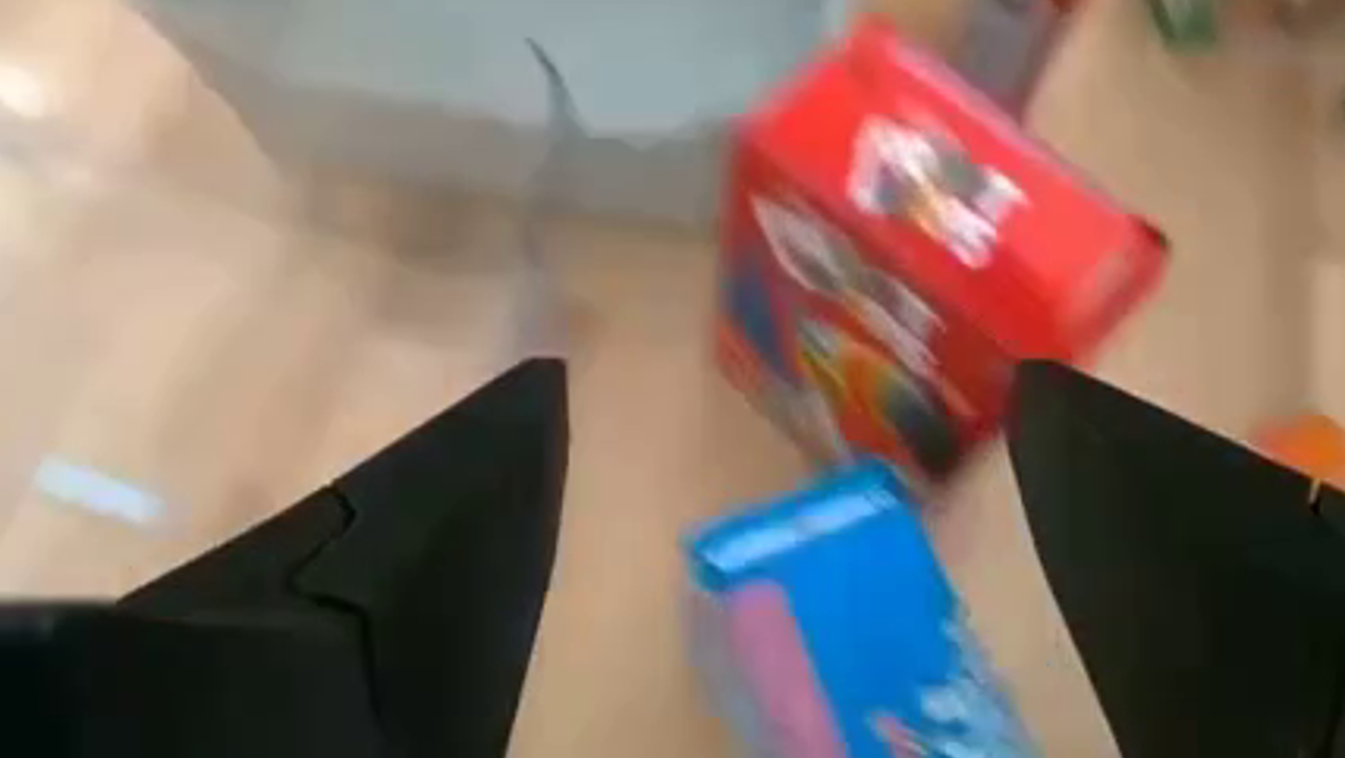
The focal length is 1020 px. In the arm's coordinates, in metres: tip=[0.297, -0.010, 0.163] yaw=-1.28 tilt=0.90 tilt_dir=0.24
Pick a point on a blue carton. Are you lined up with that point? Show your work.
Blue carton: at (843, 665)
Going straight down, the gripper lands at: (756, 528)
Error right in the picture ≈ 0.012 m
Error up in the picture ≈ -0.019 m
Picture right, in the arm's axes = (cos(yaw), sin(yaw)) = (cos(-1.28), sin(-1.28)) = (0.287, -0.958)
Picture up, in the arm's axes = (-sin(yaw), cos(yaw)) = (0.958, 0.287)
Move = error right * picture right + error up * picture up = 0.012 * (0.287, -0.958) + (-0.019) * (0.958, 0.287) = (-0.015, -0.017) m
Target = tip + move = (0.297, -0.010) + (-0.015, -0.017) = (0.282, -0.027) m
Distance to move = sqrt((-0.015)^2 + (-0.017)^2) = 0.023 m
Lined up (within 0.02 m)? 0.023 >= 0.02, so no
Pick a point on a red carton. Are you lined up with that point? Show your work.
Red carton: at (934, 259)
Going straight down, the gripper lands at: (756, 528)
Error right in the picture ≈ 0.033 m
Error up in the picture ≈ 0.048 m
Picture right, in the arm's axes = (cos(yaw), sin(yaw)) = (cos(-1.28), sin(-1.28)) = (0.287, -0.958)
Picture up, in the arm's axes = (-sin(yaw), cos(yaw)) = (0.958, 0.287)
Move = error right * picture right + error up * picture up = 0.033 * (0.287, -0.958) + 0.048 * (0.958, 0.287) = (0.055, -0.018) m
Target = tip + move = (0.297, -0.010) + (0.055, -0.018) = (0.352, -0.028) m
Distance to move = sqrt(0.055^2 + (-0.018)^2) = 0.058 m
Lined up (within 0.02 m)? 0.058 >= 0.02, so no
